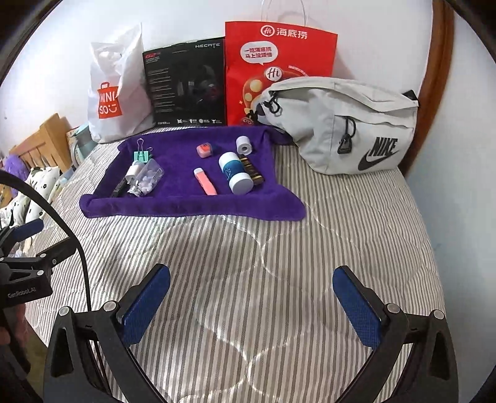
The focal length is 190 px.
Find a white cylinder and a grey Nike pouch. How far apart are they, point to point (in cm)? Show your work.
White cylinder: pixel (240, 181), depth ≈ 28.0 cm
Grey Nike pouch: pixel (347, 126), depth ≈ 26.6 cm
Difference in the image plane ≈ 19.9 cm
Depth difference = 28.0 - 26.6 = 1.4 cm
Total distance = √(difference in the image plane² + depth difference²) = √(19.9² + 1.4²) = 19.9 cm
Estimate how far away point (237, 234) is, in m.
0.267
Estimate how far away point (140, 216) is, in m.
0.279
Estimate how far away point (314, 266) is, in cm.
23.8
